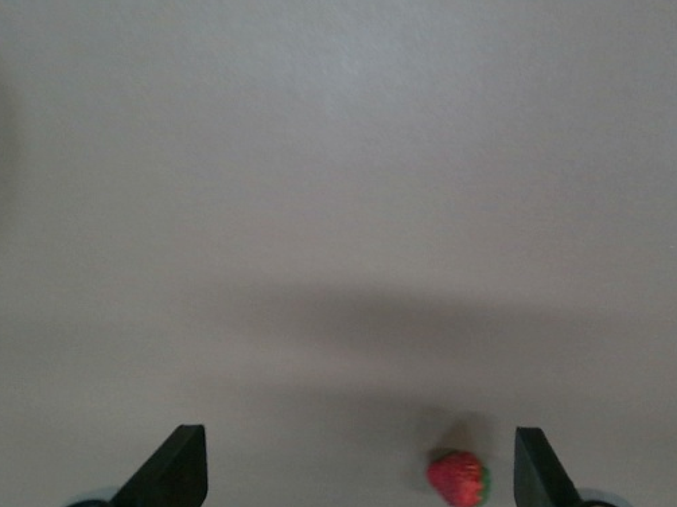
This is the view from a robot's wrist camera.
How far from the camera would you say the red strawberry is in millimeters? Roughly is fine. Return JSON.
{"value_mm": 304}

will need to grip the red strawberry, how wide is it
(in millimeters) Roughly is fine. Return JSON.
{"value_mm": 34}

